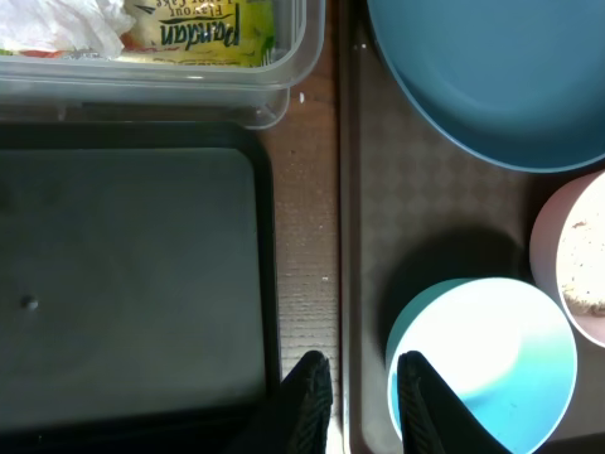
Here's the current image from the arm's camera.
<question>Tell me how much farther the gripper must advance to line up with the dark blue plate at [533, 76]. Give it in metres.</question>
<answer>0.218 m</answer>
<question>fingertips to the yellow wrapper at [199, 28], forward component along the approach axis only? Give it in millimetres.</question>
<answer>165 mm</answer>
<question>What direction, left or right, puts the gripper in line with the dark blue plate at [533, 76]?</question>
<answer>Right</answer>
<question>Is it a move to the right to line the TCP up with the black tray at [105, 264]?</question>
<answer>Nope</answer>
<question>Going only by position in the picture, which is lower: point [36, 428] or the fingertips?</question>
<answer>Point [36, 428]</answer>
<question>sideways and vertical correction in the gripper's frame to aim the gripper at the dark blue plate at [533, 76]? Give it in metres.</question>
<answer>0.116 m right, 0.044 m up</answer>
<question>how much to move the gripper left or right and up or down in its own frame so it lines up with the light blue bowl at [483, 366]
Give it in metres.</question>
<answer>0.086 m right, 0.137 m down</answer>
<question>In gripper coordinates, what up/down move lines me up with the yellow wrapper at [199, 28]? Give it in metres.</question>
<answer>0.073 m up</answer>
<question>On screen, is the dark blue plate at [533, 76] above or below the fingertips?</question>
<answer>Above</answer>
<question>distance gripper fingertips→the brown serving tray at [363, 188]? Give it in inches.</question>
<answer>6.7 in</answer>
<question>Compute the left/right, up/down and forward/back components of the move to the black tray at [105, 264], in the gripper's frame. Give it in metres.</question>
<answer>0.143 m left, 0.047 m down, 0.126 m forward</answer>
